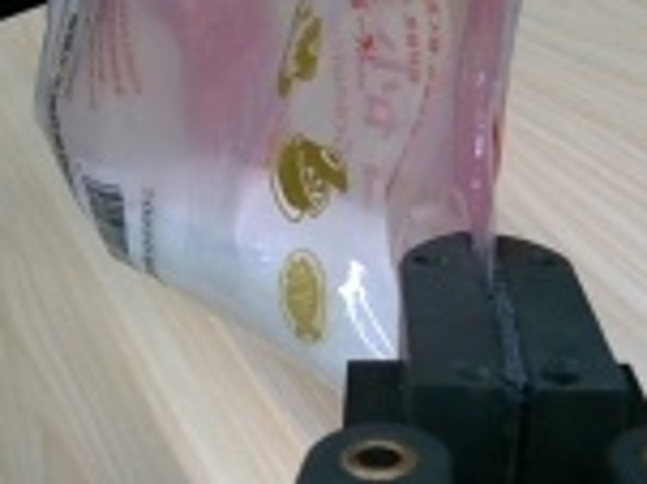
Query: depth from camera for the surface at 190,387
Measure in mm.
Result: 322
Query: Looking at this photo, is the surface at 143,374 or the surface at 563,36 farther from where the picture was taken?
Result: surface at 563,36
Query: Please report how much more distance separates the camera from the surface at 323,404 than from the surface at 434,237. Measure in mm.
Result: 183
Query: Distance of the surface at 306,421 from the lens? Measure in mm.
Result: 302
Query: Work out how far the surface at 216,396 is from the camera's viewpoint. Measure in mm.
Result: 317
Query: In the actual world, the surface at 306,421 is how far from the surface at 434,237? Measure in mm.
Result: 190
